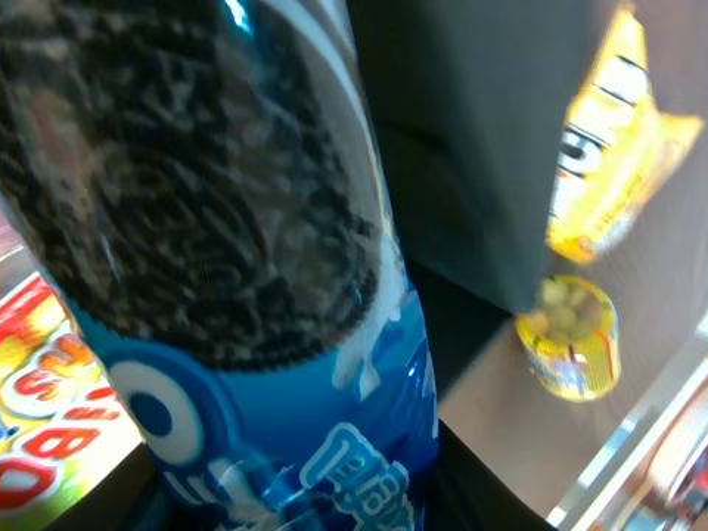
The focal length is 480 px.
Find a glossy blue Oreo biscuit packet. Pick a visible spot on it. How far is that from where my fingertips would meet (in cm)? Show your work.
Where the fingertips would meet: at (294, 435), depth ≈ 9.5 cm
Glossy blue Oreo biscuit packet: at (158, 117), depth ≈ 4.8 cm
Ahead = object depth − fingertip depth = 4.8 − 9.5 = -4.7 cm
Right of the fingertips ≈ -1.3 cm
Down from the fingertips ≈ -4.9 cm
Distance = √(ahead² + right² + down²) = √((-4.7)² + (-1.3)² + (-4.9)²) = 6.9 cm
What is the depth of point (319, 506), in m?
0.064
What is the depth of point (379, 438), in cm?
6.5
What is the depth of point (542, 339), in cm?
30.0
